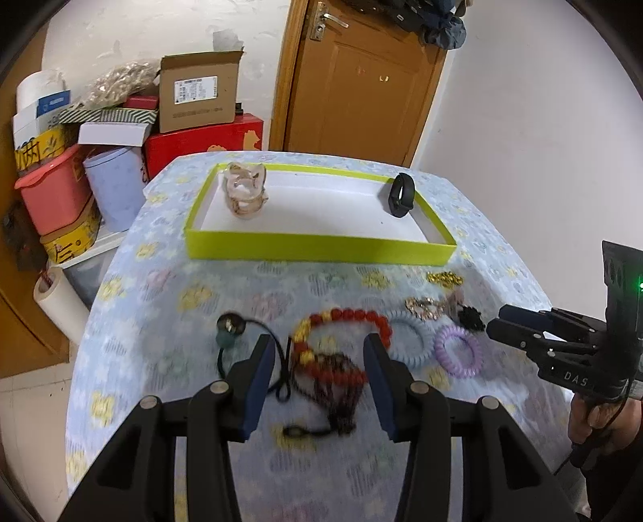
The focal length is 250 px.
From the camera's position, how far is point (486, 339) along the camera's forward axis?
0.199 meters

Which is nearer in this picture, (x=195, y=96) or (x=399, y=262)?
(x=399, y=262)

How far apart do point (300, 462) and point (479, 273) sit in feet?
0.956

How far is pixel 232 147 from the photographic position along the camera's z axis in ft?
2.302

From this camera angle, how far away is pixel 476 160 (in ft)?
3.426

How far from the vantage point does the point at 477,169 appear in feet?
3.472

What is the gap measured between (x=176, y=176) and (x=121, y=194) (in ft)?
1.297

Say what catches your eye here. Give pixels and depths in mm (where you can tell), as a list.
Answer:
- black fitness band (402, 195)
- blue flowered cloth (169, 313): 164 mm
- purple coil tie (458, 353)
- gold cuff (245, 193): 237 mm
- red bead bracelet (346, 321)
- wooden door (362, 80): 823 mm

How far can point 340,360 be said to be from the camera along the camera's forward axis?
0.160 metres

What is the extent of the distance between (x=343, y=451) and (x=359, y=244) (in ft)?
0.555

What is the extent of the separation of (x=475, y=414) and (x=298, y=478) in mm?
105

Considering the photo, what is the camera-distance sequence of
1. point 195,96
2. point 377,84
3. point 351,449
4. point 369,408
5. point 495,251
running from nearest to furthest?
point 351,449 < point 369,408 < point 495,251 < point 195,96 < point 377,84

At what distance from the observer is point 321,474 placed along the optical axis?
0.360 ft

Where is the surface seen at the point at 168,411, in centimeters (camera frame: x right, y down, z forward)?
(-5.2, 4.7, 6.5)

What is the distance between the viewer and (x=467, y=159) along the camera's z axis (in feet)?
3.583

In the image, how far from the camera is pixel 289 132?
35.06 inches

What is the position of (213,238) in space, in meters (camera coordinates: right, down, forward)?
(-0.088, -0.031, 0.192)

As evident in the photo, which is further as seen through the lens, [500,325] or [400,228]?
[400,228]
